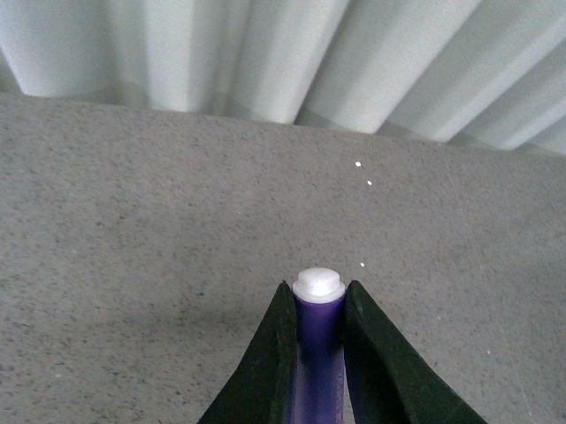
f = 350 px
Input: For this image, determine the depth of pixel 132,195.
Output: 33.4 cm
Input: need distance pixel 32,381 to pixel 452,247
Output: 41.5 cm
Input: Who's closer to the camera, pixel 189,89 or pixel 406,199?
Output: pixel 189,89
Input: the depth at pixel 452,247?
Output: 40.9 cm
